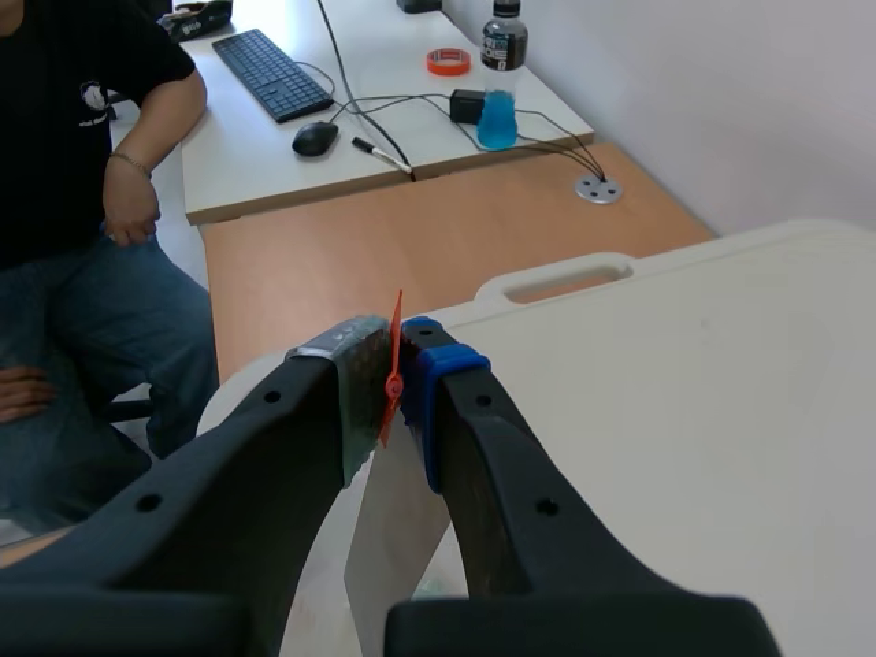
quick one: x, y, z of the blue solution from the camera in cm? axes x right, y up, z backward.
(8.3, 32.1, -87.5)
